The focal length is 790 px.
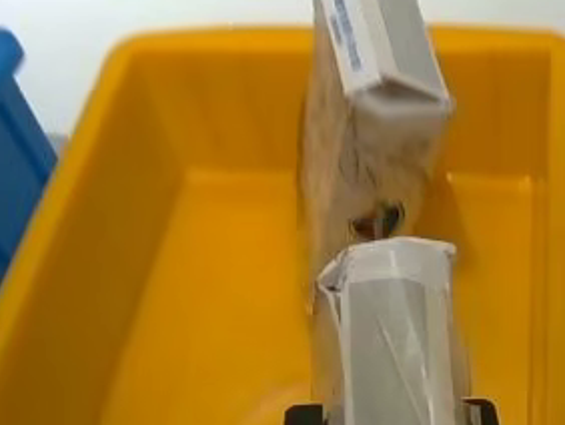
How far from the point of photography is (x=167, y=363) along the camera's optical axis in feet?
1.007

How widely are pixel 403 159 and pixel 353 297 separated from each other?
0.090m

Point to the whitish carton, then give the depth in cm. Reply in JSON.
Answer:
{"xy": [395, 377], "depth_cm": 15.3}

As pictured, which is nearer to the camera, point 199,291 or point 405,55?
point 405,55

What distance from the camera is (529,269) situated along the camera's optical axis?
30.5 centimetres

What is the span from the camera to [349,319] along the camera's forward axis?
6.36 inches

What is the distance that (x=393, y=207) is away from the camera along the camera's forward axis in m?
0.261

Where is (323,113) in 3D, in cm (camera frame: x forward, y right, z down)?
(27.0, 1.4, -3.2)

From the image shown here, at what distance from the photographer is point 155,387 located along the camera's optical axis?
0.301 meters

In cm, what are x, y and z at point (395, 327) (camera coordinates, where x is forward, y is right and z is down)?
(15.8, 2.3, 2.4)

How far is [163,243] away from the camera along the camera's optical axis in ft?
1.133

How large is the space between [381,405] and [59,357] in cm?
15.5

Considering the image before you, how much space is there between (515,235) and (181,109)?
14.8 cm

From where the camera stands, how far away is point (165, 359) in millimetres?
308

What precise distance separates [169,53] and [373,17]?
102 millimetres

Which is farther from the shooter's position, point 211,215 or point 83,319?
point 211,215

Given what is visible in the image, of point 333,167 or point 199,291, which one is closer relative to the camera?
point 333,167

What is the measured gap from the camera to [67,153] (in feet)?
0.973
